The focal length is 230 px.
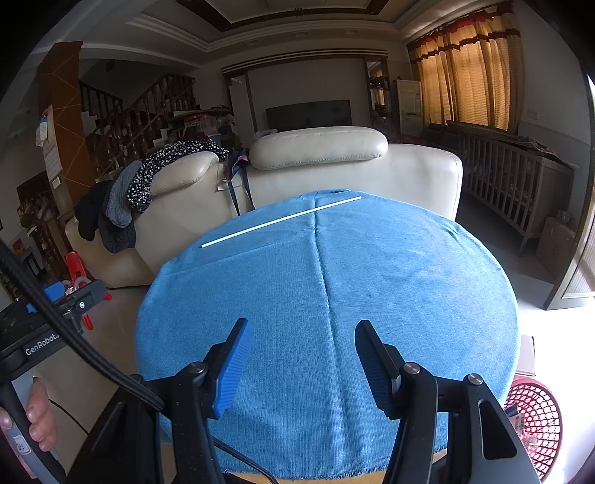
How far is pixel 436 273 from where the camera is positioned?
16.39 inches

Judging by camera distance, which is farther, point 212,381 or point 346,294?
point 346,294

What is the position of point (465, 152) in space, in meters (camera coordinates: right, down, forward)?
(1.773, -1.198, 1.794)

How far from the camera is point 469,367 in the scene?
9.51 inches

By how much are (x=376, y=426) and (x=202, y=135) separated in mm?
3494

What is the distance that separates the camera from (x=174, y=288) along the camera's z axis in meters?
0.487

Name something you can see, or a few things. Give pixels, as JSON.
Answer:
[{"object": "red mesh basket", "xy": [539, 417]}]

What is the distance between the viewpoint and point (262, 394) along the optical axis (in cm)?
27.1

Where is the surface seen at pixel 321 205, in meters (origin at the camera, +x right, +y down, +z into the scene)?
(0.067, -0.198, 0.773)

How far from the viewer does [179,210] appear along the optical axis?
919mm

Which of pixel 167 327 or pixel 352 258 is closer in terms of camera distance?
pixel 167 327

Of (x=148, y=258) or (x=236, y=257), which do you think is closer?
(x=236, y=257)

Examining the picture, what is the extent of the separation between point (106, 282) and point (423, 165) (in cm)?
233.7

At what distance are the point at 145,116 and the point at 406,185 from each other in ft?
12.200

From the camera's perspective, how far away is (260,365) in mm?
311

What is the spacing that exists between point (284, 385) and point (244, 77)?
521.2cm

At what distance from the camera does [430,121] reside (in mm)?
3154

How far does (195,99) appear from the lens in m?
3.646
